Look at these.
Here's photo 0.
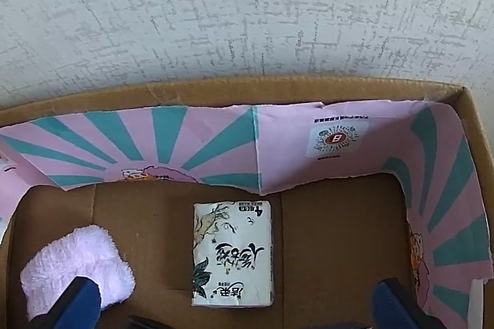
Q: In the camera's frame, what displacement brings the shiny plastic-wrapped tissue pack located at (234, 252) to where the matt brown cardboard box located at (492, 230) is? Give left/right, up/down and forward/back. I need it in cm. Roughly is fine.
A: right 10 / up 2 / back 9
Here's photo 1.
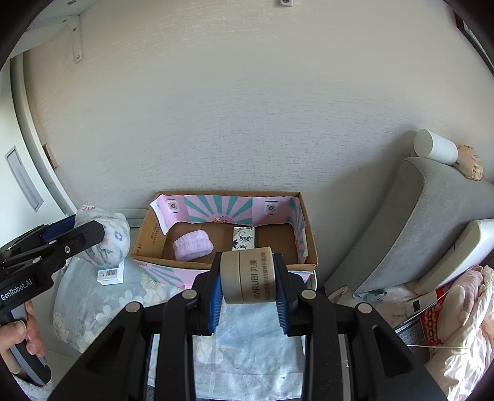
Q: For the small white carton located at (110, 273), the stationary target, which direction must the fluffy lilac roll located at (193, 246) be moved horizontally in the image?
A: left
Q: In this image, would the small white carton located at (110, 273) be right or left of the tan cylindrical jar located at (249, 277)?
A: left
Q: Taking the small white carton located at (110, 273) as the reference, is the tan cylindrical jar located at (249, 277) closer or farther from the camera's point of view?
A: closer
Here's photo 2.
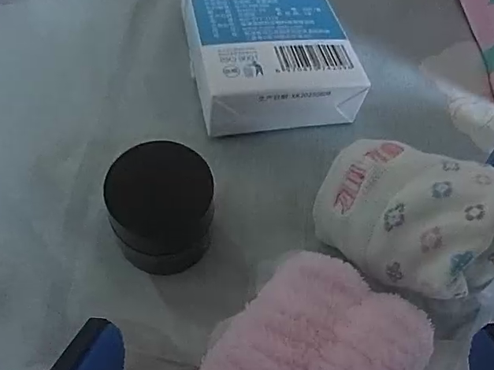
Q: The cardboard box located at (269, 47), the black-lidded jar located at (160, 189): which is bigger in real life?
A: cardboard box
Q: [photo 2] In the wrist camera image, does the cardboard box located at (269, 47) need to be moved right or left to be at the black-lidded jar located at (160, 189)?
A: left
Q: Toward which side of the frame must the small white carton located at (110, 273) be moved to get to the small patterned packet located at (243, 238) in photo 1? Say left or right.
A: right
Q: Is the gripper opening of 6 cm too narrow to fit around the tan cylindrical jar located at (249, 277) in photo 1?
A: Nope.
